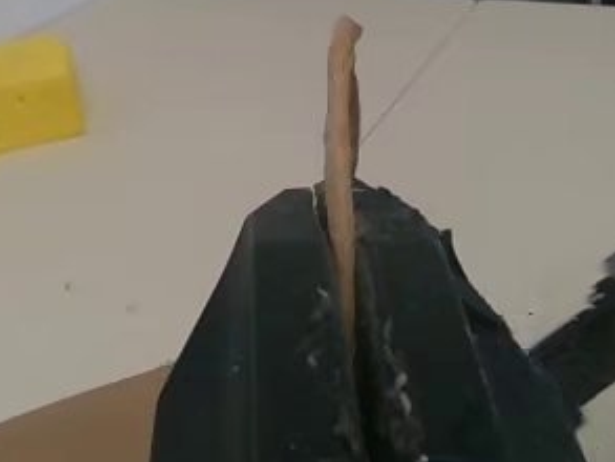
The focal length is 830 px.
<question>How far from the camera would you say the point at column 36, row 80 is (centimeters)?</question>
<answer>56</answer>
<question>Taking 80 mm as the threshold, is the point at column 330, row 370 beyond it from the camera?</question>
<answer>No.</answer>
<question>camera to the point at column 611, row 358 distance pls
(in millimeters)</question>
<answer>222</answer>
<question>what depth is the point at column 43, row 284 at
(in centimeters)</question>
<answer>45</answer>
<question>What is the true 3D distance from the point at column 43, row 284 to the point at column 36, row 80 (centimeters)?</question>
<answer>18</answer>
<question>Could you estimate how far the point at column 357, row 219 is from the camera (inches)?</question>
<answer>3</answer>
